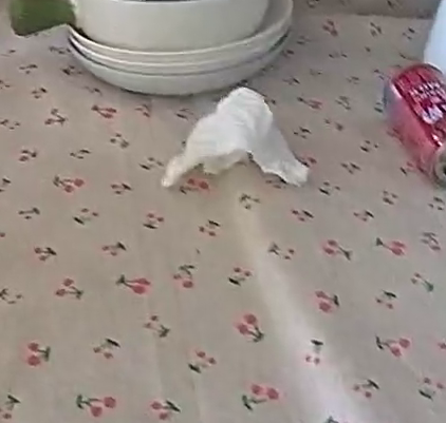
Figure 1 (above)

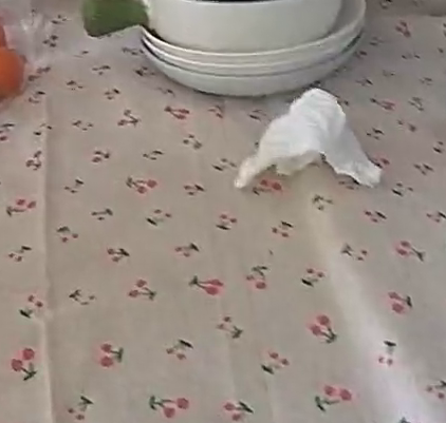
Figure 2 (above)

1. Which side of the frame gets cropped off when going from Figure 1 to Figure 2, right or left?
right
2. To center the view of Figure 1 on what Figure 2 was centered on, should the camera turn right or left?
left
